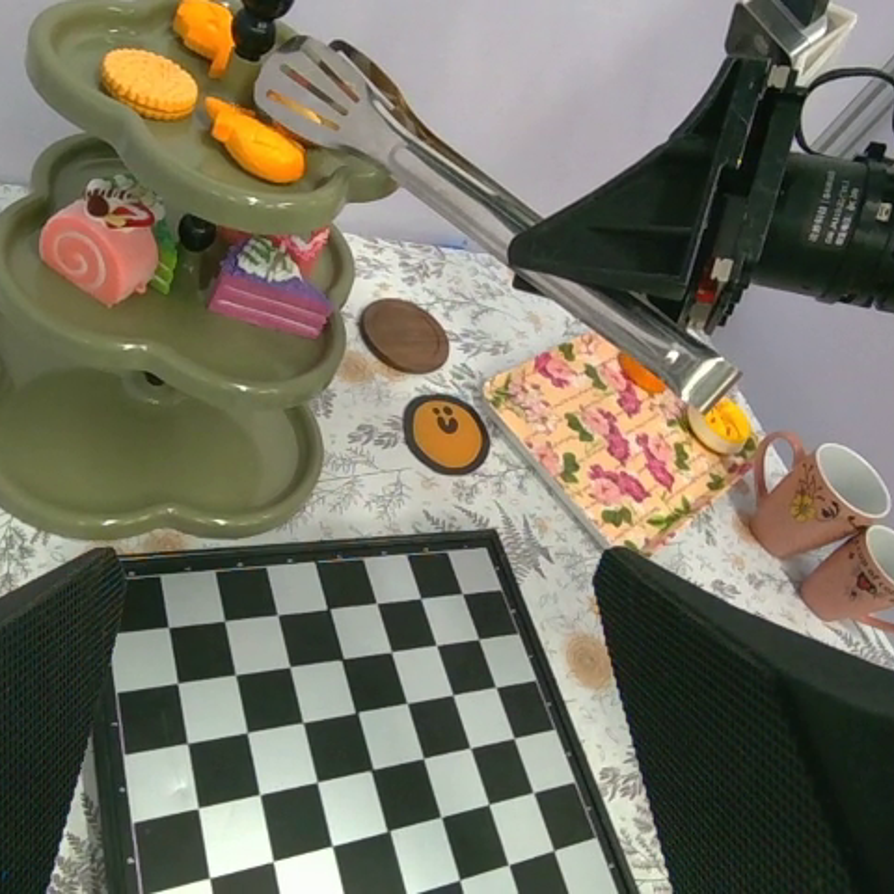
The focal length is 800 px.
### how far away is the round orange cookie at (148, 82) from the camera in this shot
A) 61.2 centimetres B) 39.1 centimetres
B) 39.1 centimetres

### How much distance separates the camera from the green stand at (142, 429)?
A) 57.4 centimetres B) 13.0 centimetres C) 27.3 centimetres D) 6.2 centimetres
A) 57.4 centimetres

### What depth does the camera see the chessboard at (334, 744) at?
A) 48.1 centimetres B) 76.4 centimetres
A) 48.1 centimetres

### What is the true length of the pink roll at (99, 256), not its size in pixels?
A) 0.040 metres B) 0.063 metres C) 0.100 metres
B) 0.063 metres

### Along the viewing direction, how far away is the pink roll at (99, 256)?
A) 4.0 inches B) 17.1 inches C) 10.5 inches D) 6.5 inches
B) 17.1 inches

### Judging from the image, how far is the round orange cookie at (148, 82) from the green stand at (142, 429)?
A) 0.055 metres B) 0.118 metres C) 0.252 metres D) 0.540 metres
C) 0.252 metres

